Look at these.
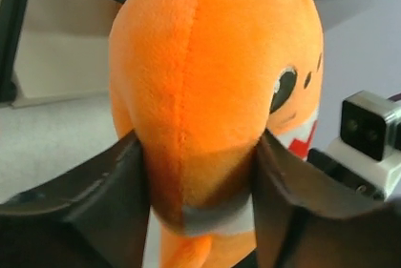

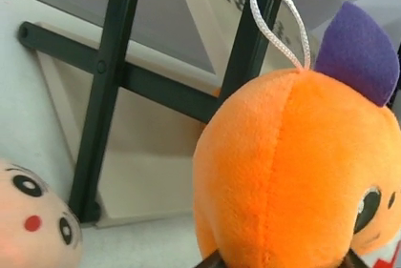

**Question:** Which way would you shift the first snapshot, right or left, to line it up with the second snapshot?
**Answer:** right

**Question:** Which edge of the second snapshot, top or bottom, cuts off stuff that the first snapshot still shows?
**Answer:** bottom

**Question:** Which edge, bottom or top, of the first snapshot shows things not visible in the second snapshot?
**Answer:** bottom

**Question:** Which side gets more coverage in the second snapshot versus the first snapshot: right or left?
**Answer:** left

